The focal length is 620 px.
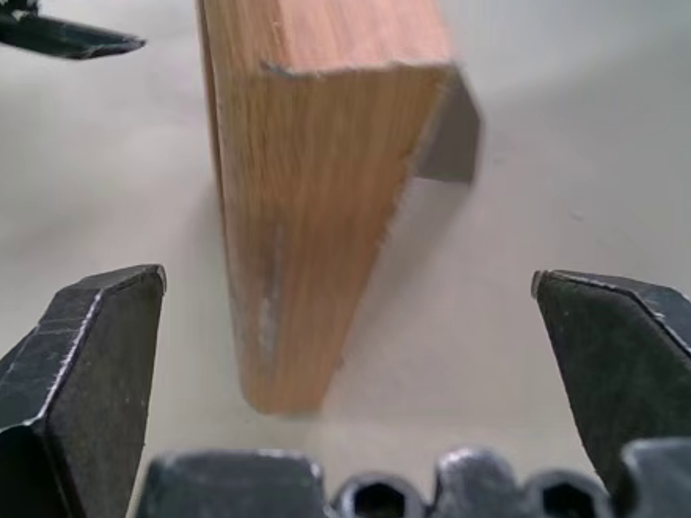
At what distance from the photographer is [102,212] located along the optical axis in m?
0.255

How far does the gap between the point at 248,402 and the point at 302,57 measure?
0.497ft

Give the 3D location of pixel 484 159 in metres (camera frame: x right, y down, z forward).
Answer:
(0.052, -0.037, 0.236)

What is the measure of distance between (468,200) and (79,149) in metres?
0.172

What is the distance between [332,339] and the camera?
15.4 centimetres

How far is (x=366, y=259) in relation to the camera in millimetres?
118

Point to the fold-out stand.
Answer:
(446, 132)

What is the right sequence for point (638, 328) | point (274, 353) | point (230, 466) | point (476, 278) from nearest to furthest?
point (230, 466)
point (638, 328)
point (274, 353)
point (476, 278)

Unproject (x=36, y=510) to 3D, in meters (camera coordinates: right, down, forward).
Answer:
(-0.030, 0.025, 0.059)

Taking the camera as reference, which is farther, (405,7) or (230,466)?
(405,7)

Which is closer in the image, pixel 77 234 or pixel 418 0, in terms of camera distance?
pixel 418 0

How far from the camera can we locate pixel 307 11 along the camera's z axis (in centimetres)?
7.9

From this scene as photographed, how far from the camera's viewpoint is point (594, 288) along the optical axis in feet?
0.289

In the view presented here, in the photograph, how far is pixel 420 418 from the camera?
0.199 metres

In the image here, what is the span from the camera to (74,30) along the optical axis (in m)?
0.224

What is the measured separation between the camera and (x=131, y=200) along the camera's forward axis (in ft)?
0.839

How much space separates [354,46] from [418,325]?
14.8 cm
